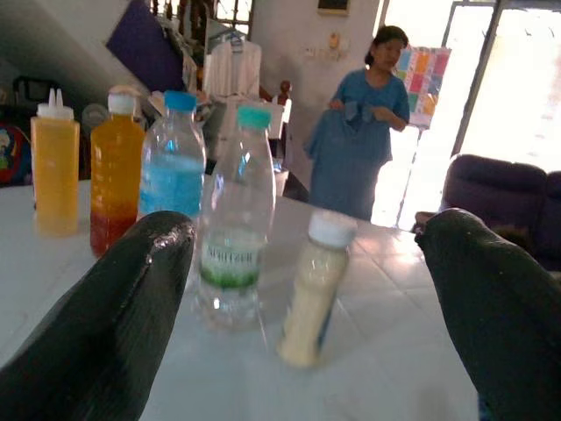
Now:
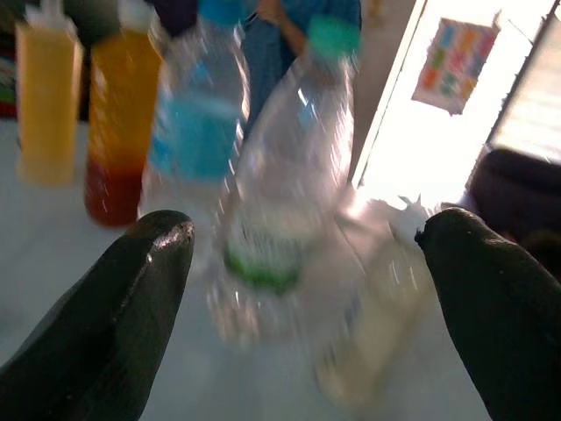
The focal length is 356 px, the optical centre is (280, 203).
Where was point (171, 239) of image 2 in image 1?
on the gripper
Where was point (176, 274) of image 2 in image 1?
on the gripper
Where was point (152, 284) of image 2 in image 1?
on the gripper
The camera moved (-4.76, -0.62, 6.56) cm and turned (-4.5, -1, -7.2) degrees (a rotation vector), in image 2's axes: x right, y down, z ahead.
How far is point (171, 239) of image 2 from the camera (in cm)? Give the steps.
In image 1: it moves with the camera, so can't triangulate
Depth: about 8.2 cm
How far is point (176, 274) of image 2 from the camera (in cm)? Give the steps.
In image 1: it moves with the camera, so can't triangulate
Depth: about 8.5 cm
